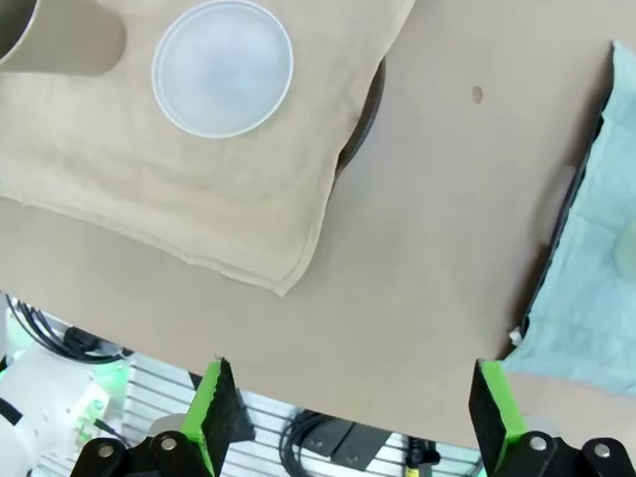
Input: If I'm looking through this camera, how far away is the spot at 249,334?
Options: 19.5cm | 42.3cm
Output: 42.3cm
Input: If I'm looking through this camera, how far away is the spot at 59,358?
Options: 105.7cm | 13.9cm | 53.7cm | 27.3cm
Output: 53.7cm
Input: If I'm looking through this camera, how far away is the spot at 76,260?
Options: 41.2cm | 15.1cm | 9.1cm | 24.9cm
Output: 41.2cm
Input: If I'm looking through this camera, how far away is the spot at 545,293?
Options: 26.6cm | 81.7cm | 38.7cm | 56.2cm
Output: 38.7cm
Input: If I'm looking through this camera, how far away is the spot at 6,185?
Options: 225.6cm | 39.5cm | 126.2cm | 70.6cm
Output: 39.5cm
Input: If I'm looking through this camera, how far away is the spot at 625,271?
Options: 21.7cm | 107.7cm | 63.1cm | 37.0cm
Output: 37.0cm
